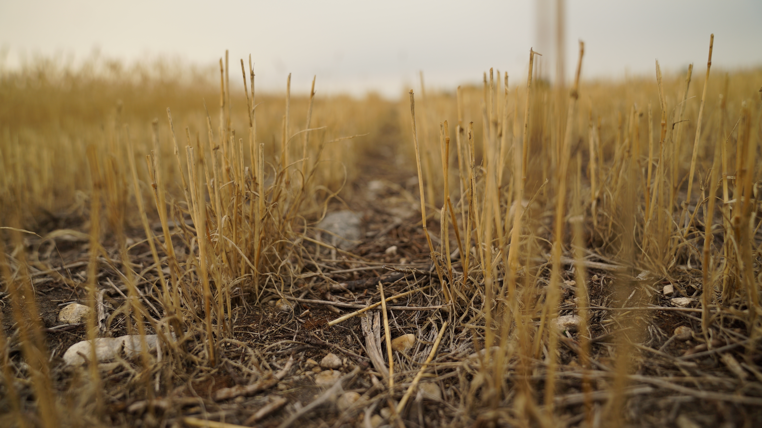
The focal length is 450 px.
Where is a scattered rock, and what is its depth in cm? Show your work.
Pixel: (109, 348)
Opposite edges: (63, 356), (158, 340)
Size in pixels = √((158 - 63)² + (356 - 340)²) = 96 px
Real size ≈ 6.8 cm
Distance = focal length × real size / size in pixels = 450 × 6.8 / 96 = 31.9 cm
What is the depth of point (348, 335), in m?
0.366
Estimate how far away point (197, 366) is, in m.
0.315
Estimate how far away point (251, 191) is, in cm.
36.7
